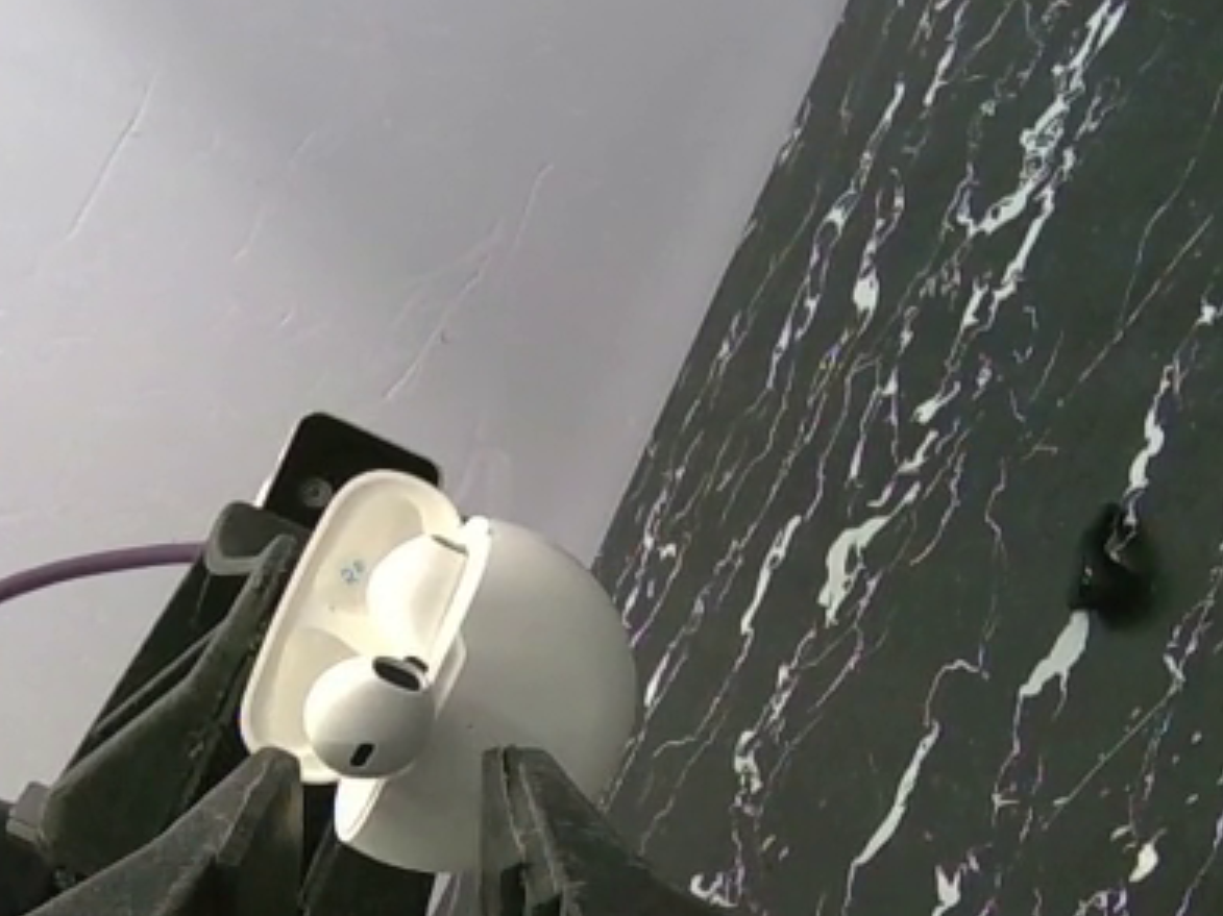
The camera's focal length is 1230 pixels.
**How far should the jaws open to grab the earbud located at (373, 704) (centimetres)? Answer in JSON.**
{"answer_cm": 1.6}

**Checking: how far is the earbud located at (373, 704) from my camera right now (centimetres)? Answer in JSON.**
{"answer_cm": 14.9}

